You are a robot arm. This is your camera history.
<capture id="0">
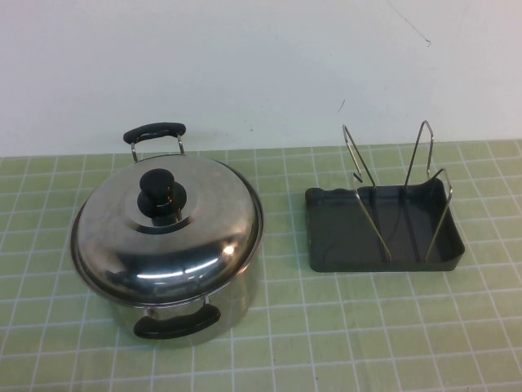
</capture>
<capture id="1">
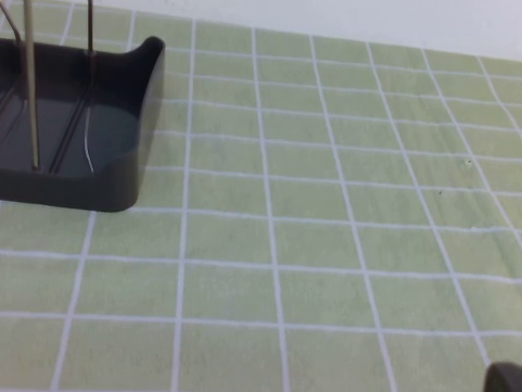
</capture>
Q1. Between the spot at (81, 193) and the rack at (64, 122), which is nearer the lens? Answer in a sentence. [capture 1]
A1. Between the rack at (64, 122) and the spot at (81, 193), the one more in the foreground is the spot at (81, 193).

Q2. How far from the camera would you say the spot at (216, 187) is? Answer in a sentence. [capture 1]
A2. The depth of the spot at (216, 187) is 41.4 centimeters.

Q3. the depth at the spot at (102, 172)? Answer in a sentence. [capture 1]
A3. The distance between the lens and the spot at (102, 172) is 36.2 centimeters.

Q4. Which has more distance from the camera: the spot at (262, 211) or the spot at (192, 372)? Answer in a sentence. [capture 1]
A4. Of the two, the spot at (192, 372) and the spot at (262, 211), the farther is the spot at (262, 211).

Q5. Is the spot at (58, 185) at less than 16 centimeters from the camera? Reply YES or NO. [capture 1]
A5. NO.

